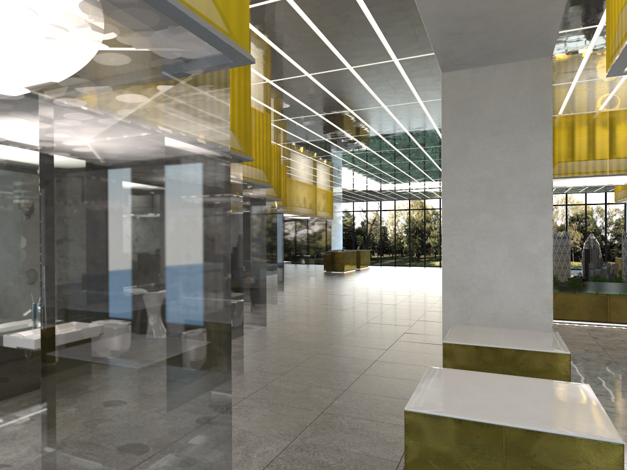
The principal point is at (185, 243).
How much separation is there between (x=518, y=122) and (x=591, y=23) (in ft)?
6.17

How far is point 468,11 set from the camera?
6751 millimetres

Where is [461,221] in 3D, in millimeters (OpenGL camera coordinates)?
(4792, 367, -9088)

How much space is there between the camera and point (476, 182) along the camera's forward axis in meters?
8.96

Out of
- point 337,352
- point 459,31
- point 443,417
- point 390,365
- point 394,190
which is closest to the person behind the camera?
point 443,417

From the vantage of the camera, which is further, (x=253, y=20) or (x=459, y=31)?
(x=253, y=20)

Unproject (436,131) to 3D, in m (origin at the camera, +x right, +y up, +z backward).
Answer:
(8.14, 3.63, -16.97)

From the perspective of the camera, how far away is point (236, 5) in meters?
4.03

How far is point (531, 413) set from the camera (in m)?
3.80

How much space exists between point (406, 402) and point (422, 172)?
22.4 metres

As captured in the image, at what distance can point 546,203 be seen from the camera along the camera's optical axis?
8.46m

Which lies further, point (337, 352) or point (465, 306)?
point (337, 352)

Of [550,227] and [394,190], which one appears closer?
[550,227]

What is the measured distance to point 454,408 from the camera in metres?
3.92

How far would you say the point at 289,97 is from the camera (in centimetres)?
1278

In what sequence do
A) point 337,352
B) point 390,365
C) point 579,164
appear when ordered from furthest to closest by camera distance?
point 579,164, point 337,352, point 390,365

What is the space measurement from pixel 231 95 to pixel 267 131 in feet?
18.6

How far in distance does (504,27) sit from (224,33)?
18.3 ft

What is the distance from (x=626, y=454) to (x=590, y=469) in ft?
11.7

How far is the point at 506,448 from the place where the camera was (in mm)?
3592

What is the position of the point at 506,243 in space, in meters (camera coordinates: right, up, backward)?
(5.35, -0.01, -8.75)

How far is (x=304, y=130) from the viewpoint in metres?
16.6

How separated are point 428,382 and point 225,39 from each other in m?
3.40
